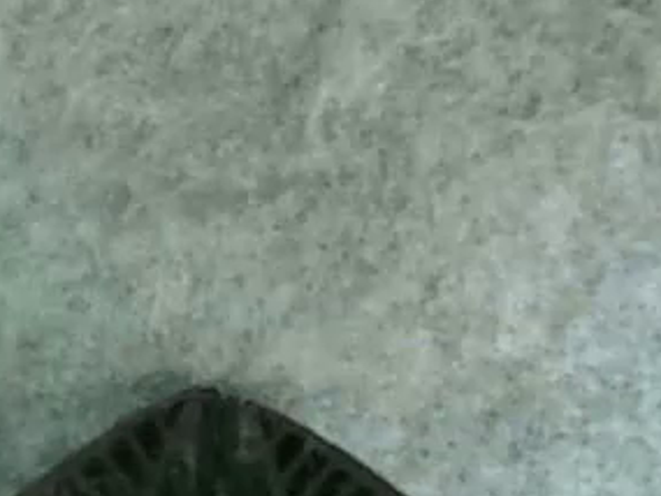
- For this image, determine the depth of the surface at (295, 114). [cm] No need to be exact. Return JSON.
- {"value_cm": 13}
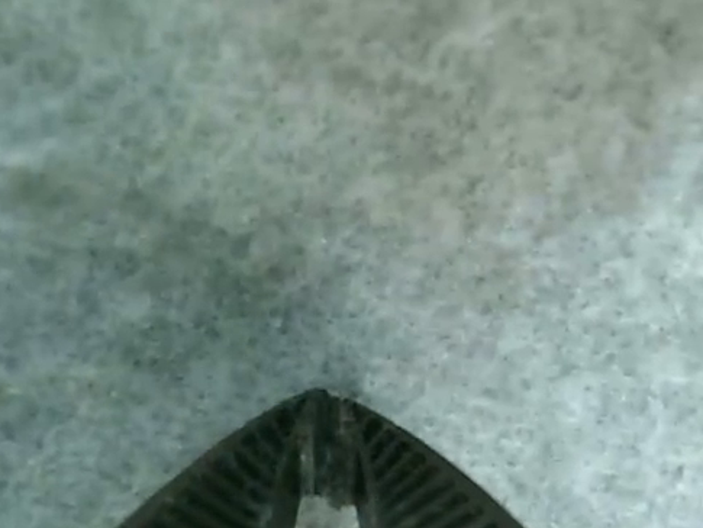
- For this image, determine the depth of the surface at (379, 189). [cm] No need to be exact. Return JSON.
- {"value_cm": 13}
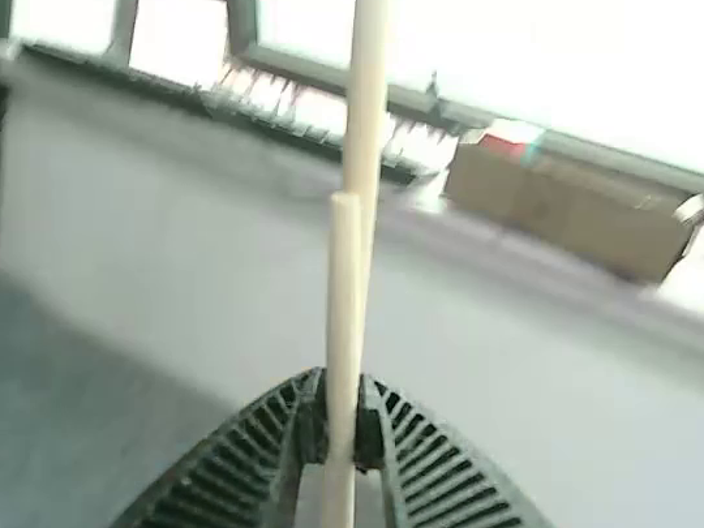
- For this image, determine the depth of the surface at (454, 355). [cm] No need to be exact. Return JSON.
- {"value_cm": 53}
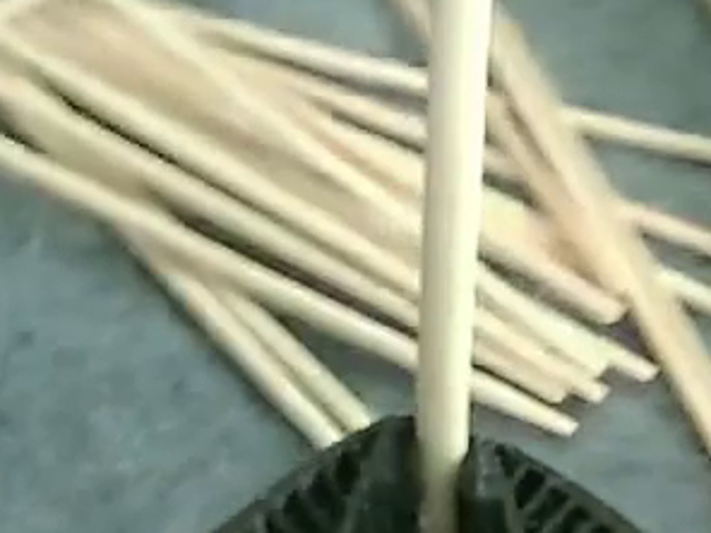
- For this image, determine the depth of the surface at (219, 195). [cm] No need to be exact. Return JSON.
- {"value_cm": 28}
